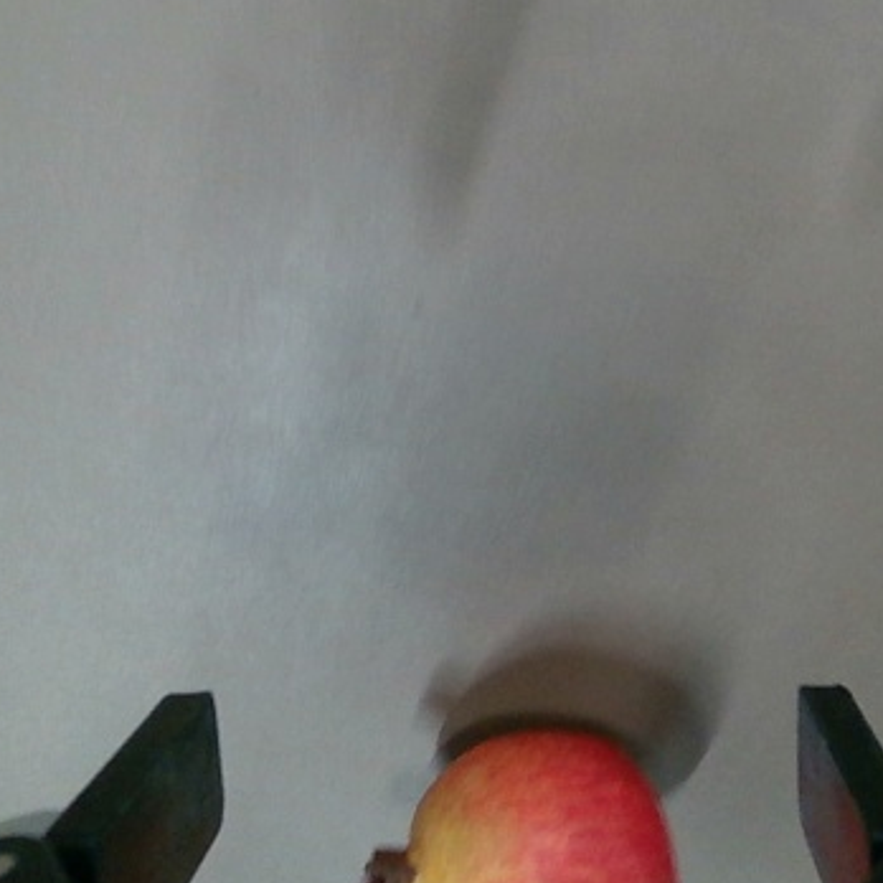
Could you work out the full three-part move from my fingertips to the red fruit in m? 0.002 metres to the right, 0.073 metres down and 0.069 metres forward
